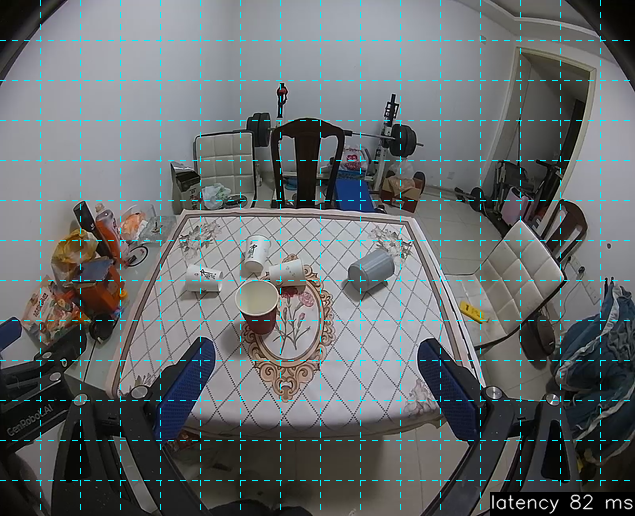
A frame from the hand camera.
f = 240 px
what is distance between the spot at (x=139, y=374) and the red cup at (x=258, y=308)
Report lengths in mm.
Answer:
Roughly 338 mm.
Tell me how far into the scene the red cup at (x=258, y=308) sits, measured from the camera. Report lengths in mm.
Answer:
Roughly 468 mm.
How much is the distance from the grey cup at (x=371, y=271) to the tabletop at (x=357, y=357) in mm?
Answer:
Roughly 209 mm.
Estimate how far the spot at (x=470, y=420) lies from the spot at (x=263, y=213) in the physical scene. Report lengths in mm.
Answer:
Roughly 850 mm.
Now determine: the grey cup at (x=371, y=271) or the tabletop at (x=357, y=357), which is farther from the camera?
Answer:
The grey cup.
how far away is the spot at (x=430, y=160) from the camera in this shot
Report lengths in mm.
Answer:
Roughly 2351 mm.
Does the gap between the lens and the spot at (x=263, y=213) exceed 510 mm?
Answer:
Yep.
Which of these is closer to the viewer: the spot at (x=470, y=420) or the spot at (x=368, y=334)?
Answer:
The spot at (x=470, y=420).
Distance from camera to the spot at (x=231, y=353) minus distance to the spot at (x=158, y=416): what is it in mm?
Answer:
Roughly 425 mm.
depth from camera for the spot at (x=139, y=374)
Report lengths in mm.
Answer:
Roughly 413 mm.
